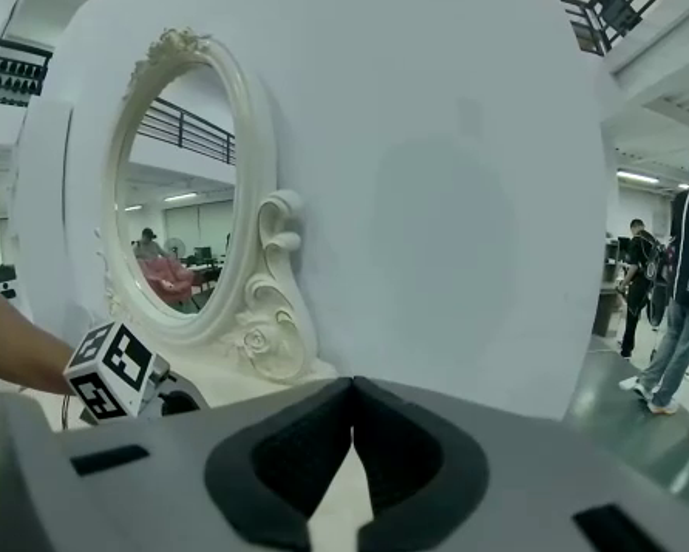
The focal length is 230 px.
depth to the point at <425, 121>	27.4 cm
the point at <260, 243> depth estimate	33.1 cm
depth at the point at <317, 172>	32.2 cm
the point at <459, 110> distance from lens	26.0 cm
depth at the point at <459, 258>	30.7 cm
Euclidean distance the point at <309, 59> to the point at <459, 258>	38.4 cm
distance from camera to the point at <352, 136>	29.9 cm
